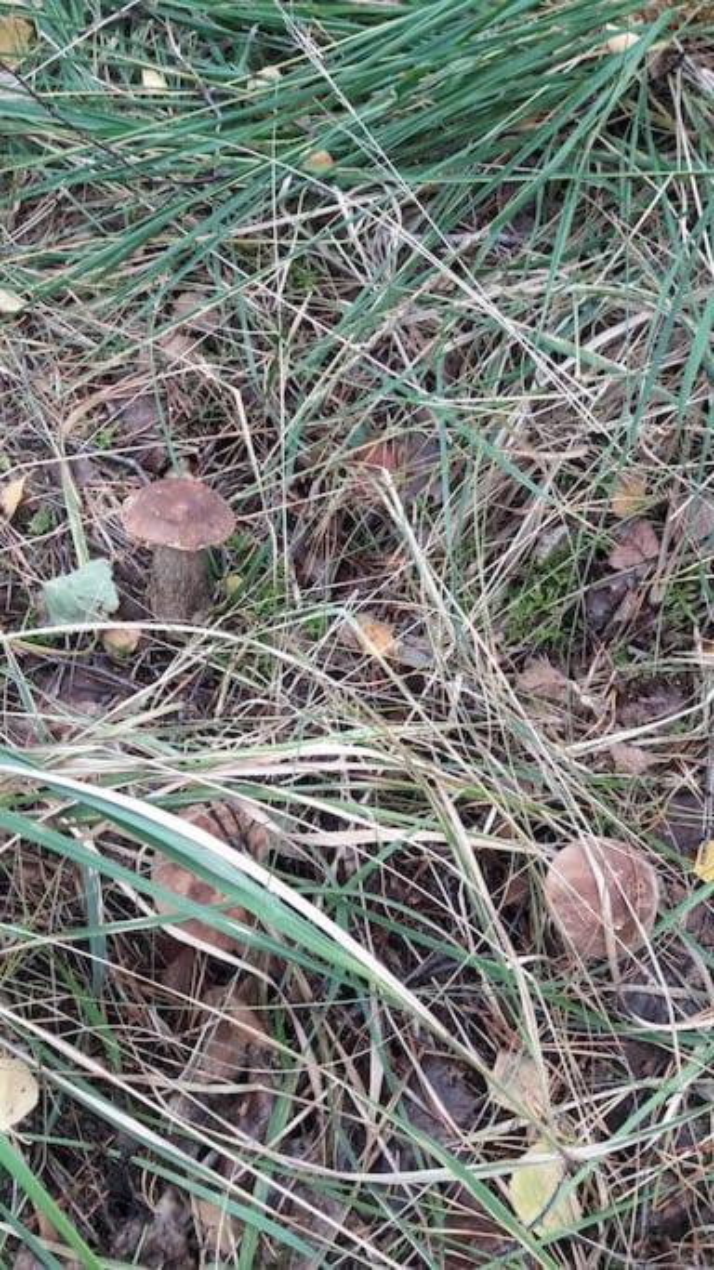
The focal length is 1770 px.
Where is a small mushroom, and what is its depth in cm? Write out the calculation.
Location: (179, 542)
Edges: (175, 476), (181, 620)
Size in the image = √((181 − 175)² + (620 − 476)²) = 144 px
Physical size ≈ 7.3 cm
Depth = focal length × physical size ÷ size in the image = 1770 × 7.3 ÷ 144 = 89.7 cm
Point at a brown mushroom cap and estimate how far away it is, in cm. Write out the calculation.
Location: (201, 889)
Edges: (194, 938), (229, 804)
Size in the image = √((229 − 194)² + (938 − 804)²) = 138 px
Physical size ≈ 6.7 cm
Depth = focal length × physical size ÷ size in the image = 1770 × 6.7 ÷ 138 = 85.9 cm
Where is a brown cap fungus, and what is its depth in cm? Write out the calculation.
Location: (603, 897)
Edges: (577, 841), (627, 951)
Size in the image = √((627 − 577)² + (951 − 841)²) = 121 px
Physical size ≈ 5.7 cm
Depth = focal length × physical size ÷ size in the image = 1770 × 5.7 ÷ 121 = 83.4 cm
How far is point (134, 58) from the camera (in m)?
1.093
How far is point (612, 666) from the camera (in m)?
0.950
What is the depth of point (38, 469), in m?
1.015
